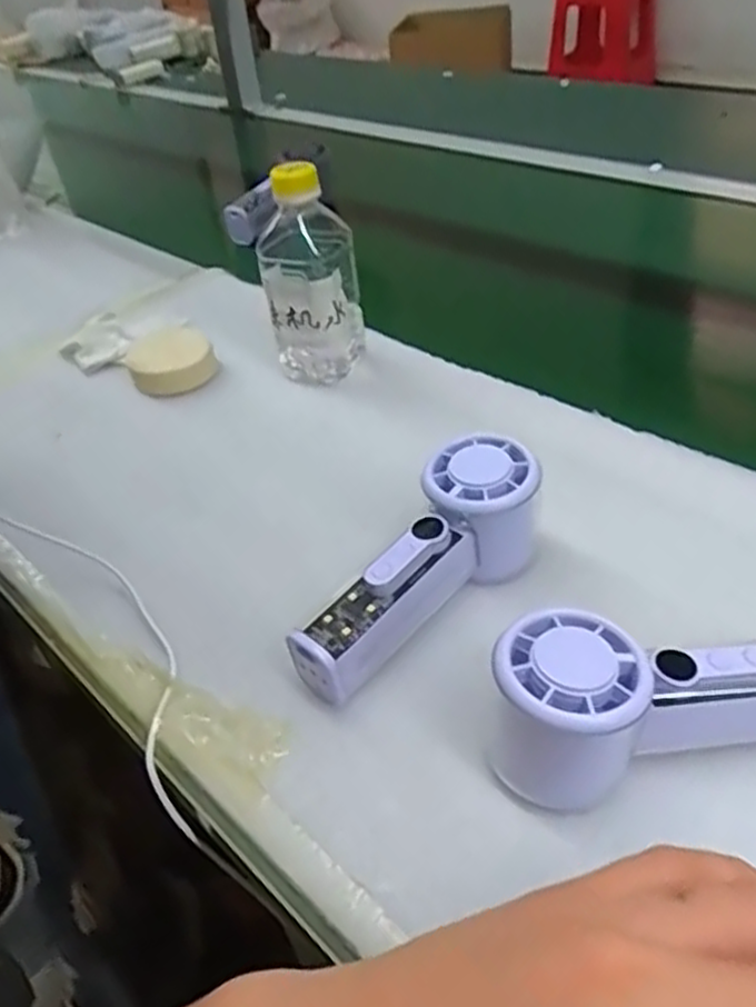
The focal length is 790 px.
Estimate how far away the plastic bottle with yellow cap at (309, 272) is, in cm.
54.1
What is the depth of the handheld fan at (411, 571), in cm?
37.9
